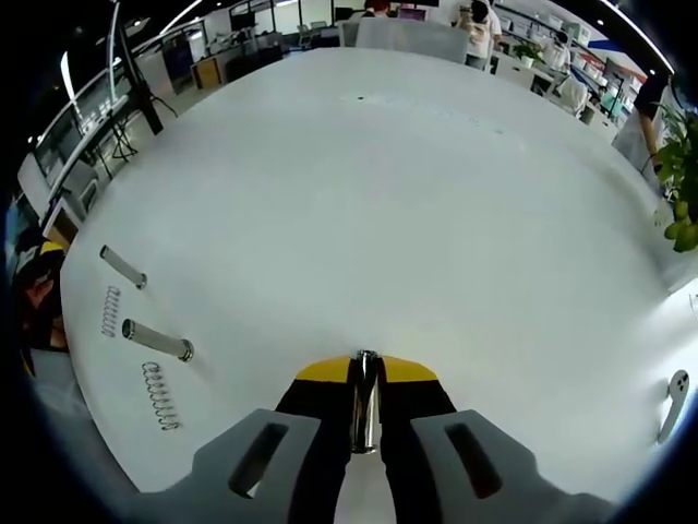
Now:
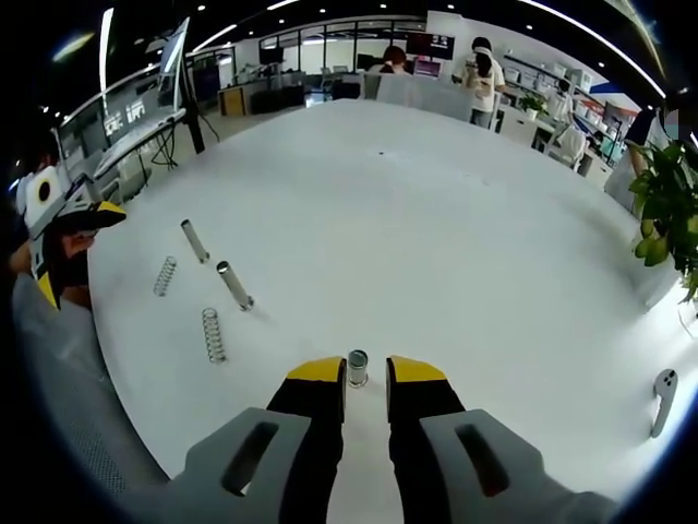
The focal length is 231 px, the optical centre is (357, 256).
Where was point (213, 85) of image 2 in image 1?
[185, 61]
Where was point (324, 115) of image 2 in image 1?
[299, 65]
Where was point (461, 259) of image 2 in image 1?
[489, 247]
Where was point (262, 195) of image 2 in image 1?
[211, 176]
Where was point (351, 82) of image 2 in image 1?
[330, 36]
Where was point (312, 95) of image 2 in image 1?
[291, 54]
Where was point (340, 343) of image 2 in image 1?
hidden
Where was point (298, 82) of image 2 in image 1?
[274, 43]
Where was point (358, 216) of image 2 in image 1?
[334, 188]
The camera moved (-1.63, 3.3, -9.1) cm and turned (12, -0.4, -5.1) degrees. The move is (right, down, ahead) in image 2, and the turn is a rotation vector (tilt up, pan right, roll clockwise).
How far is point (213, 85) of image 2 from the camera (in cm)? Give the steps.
In image 1: (185, 61)
Lens distortion: too large to triangulate
Estimated depth ≈ 343.6 cm
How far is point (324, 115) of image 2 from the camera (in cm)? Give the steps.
In image 1: (299, 65)
Lens distortion: too large to triangulate
Estimated depth ≈ 70.9 cm
